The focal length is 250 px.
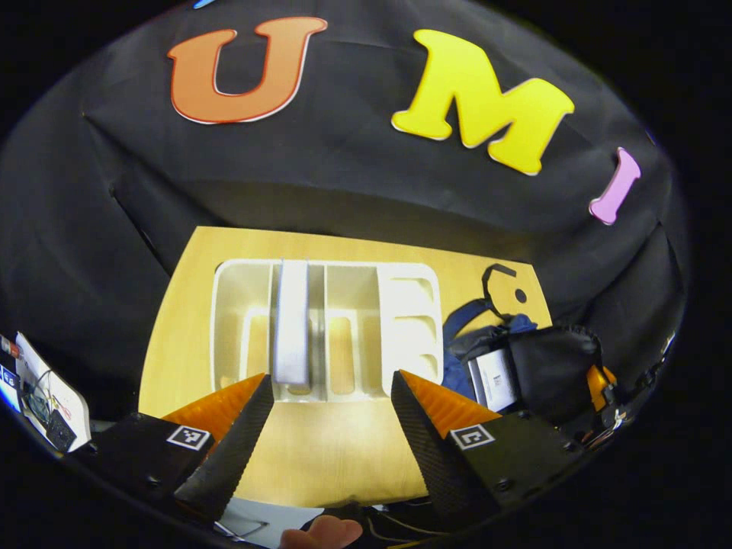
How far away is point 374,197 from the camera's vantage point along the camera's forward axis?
1.594 feet

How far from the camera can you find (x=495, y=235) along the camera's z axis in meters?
0.583

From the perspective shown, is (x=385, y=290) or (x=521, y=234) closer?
(x=385, y=290)

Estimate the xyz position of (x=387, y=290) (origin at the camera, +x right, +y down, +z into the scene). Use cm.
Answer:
(3.2, 2.7, 34.7)

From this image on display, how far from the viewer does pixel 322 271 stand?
342 mm

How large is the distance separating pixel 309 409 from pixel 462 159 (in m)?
0.595

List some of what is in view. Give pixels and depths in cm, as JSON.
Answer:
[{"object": "cutlery tray", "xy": [410, 321], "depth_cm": 34.4}, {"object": "book", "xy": [291, 324], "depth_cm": 22.8}]

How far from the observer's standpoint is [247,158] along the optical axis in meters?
0.372

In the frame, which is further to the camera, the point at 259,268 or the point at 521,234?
the point at 521,234

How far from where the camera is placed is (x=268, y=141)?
0.343 m

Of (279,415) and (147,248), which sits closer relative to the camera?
(279,415)

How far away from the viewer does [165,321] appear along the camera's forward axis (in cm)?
35.8

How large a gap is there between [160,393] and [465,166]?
774mm

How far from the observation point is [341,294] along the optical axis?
415mm

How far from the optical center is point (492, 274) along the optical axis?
26.26 inches

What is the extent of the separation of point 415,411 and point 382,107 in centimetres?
42.6

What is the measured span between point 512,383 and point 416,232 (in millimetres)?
477

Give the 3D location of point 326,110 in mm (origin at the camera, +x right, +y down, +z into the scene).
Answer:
(-51, -300, 301)
